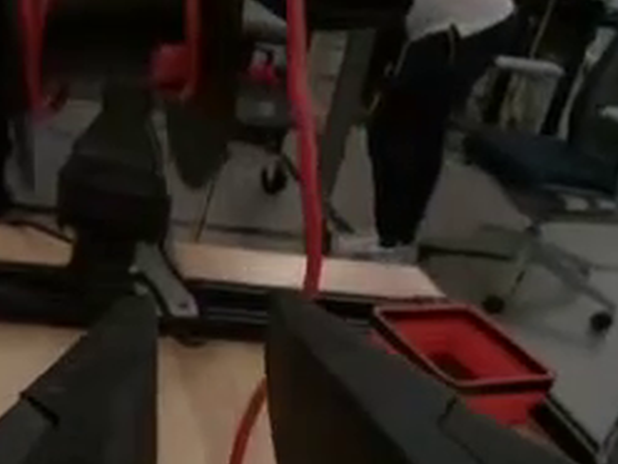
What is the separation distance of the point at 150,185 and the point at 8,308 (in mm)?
155

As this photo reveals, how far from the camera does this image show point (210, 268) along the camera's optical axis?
80.3cm

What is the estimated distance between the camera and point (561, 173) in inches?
111.94

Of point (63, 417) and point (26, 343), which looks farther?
point (26, 343)

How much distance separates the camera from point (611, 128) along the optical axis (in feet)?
9.397

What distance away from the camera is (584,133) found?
2946 mm

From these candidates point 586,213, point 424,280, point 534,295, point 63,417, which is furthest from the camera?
point 534,295

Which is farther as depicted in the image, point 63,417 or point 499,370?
point 499,370

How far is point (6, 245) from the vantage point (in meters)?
0.730

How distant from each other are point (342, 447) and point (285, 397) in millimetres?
17

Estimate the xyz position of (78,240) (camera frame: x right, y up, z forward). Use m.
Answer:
(-0.194, -0.008, 0.659)

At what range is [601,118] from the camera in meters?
2.868

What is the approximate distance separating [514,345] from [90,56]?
603 mm

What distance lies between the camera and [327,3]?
254mm

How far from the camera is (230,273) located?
0.803m

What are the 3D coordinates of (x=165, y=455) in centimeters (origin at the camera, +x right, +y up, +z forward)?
(-9.8, -15.2, 54.9)

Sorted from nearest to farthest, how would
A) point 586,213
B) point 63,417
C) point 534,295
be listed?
point 63,417 → point 586,213 → point 534,295

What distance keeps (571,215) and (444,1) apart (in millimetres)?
807

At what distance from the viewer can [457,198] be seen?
12.474 feet

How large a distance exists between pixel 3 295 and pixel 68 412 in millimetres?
603

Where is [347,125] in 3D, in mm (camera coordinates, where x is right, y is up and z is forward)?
(133, 413, 3232)

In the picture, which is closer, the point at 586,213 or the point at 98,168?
the point at 98,168

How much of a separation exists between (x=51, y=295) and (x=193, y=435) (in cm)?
17.5
